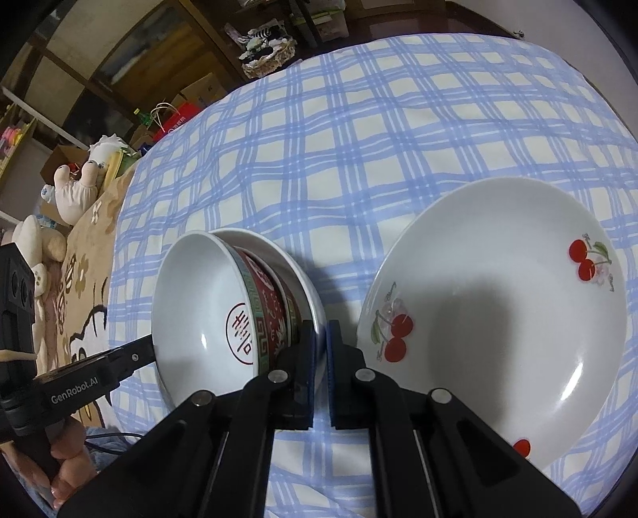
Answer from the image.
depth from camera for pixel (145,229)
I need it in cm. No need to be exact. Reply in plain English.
Seen from the camera, pixel (145,229) lies at a depth of 29 centimetres.

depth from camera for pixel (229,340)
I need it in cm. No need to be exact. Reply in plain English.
Seen from the camera, pixel (229,340) lies at a depth of 16 centimetres.

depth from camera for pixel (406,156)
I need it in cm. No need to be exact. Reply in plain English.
Seen from the camera, pixel (406,156) lies at a depth of 17 centimetres.

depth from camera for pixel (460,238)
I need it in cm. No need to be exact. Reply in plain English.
Seen from the camera, pixel (460,238) lies at a depth of 12 centimetres.

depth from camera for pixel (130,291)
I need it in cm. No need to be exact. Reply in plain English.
Seen from the camera, pixel (130,291) lies at a depth of 27 centimetres.

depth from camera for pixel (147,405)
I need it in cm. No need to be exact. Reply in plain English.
Seen from the camera, pixel (147,405) lies at a depth of 22 centimetres.

